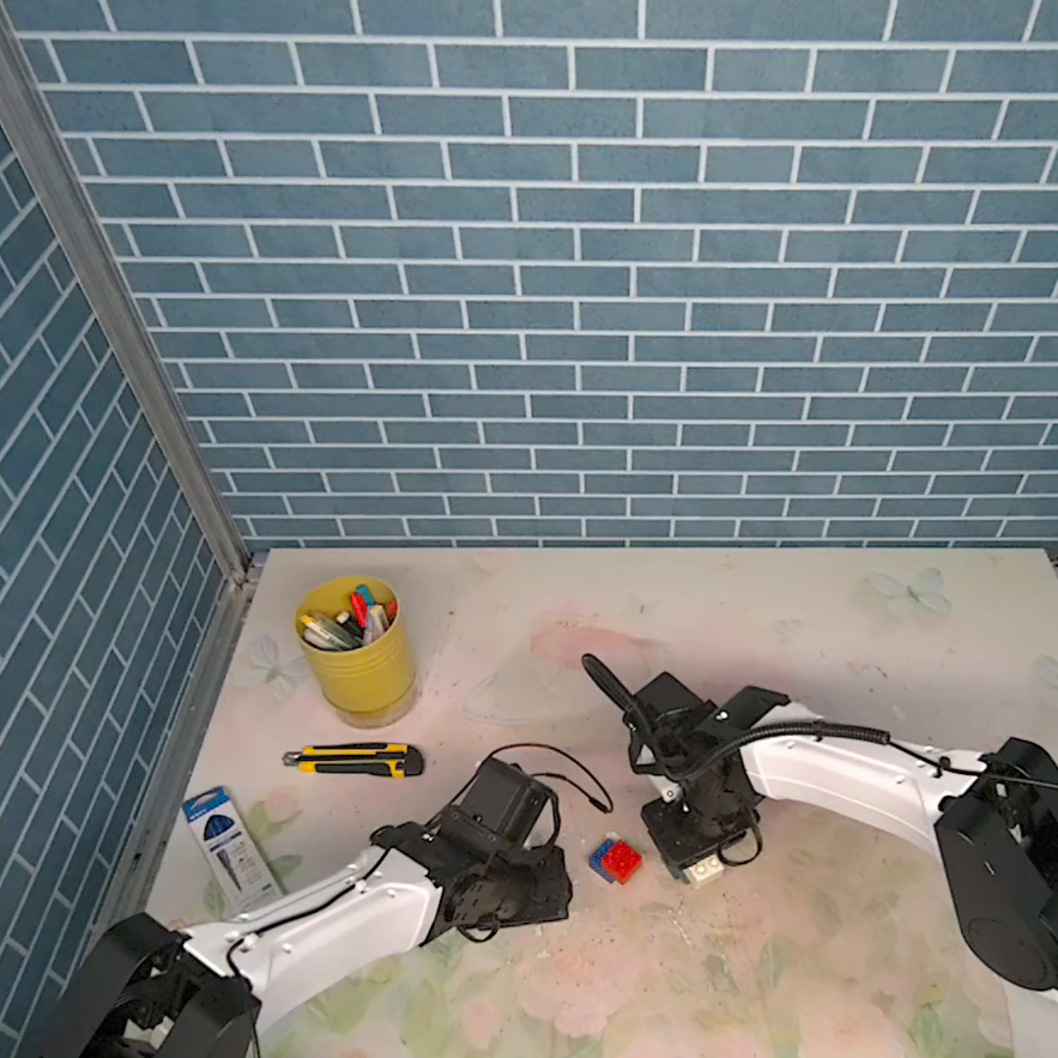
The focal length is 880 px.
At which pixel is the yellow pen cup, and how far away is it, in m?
(352, 629), 1.010 m
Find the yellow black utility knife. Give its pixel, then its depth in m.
(396, 760), 1.009 m
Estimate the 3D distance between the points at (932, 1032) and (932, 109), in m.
0.869
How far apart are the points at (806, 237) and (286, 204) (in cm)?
53.3
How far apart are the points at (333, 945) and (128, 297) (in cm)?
79.4
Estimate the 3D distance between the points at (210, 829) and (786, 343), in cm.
84.1
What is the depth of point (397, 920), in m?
0.584
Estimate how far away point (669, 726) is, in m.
0.758
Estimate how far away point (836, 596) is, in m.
1.204
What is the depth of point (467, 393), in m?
1.068
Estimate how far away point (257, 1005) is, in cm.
44.2
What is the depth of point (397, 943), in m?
0.597
